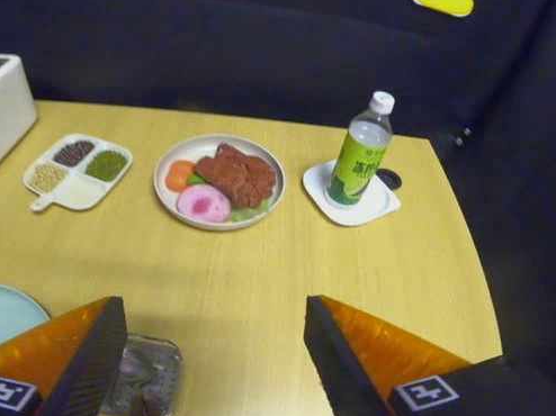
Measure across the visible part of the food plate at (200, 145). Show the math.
True size ≈ 20.8 cm
Opposite edges: (153, 182), (285, 182)
Size in the image = 285 − 153 = 132 px
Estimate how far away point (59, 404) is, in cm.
6.6
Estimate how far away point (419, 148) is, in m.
0.688
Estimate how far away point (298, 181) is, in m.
0.607
